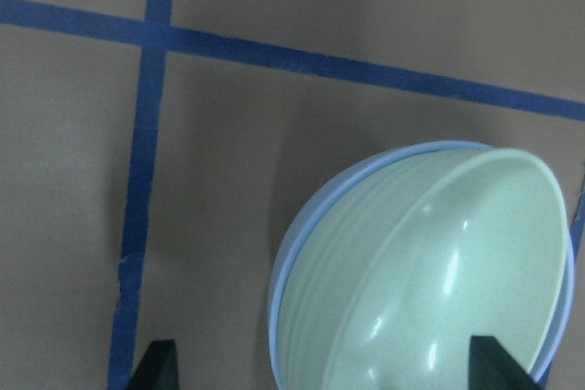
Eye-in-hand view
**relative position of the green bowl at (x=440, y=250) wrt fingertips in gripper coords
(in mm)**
63 to the right; 15 up; 72 forward

